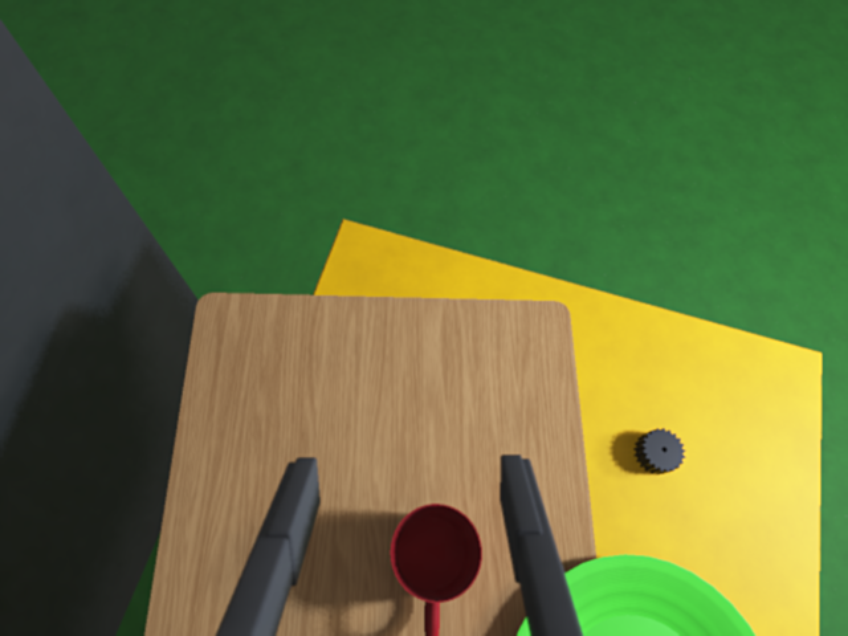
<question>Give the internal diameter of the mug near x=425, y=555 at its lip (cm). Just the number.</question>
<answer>7.2</answer>
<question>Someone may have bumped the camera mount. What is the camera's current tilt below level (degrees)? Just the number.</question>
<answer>67</answer>
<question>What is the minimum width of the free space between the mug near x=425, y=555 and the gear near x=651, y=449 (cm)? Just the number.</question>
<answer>18.5</answer>
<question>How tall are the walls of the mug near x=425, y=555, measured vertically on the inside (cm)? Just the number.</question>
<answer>6.3</answer>
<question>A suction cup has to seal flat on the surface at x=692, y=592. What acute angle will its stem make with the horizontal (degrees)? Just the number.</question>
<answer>72</answer>
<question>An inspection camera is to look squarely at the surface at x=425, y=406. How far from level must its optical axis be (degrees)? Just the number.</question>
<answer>90</answer>
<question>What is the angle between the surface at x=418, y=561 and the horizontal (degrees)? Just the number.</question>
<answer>0</answer>
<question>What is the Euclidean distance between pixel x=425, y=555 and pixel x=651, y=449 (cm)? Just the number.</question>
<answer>23.5</answer>
